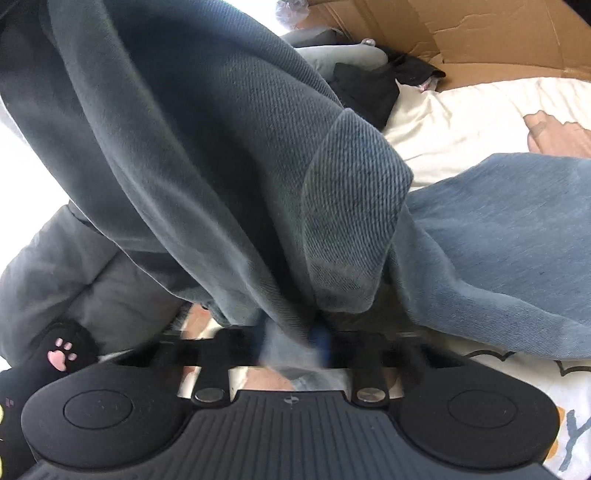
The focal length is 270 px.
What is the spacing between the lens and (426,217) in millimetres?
291

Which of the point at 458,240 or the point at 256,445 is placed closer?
the point at 256,445

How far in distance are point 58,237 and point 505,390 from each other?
2.390ft

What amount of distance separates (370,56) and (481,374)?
579mm

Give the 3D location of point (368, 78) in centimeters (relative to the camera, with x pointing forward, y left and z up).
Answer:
(39.5, -13.0, 29.1)

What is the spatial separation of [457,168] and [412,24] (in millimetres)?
436

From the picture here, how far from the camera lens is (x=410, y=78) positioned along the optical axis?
1.433 ft

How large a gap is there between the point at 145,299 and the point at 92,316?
15.4 centimetres

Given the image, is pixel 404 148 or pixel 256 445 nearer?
pixel 256 445

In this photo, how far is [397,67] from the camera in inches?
18.17

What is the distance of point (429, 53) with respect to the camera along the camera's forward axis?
477mm

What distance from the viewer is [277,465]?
0.04 metres

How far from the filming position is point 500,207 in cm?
22.5

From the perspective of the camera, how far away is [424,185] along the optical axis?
31.5 cm

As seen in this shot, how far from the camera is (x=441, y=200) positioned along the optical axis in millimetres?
282

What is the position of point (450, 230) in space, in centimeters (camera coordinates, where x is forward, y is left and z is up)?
(25.8, -16.8, 1.8)

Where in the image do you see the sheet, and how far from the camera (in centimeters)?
(461, 111), 32.6 centimeters

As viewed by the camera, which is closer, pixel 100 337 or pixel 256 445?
pixel 256 445
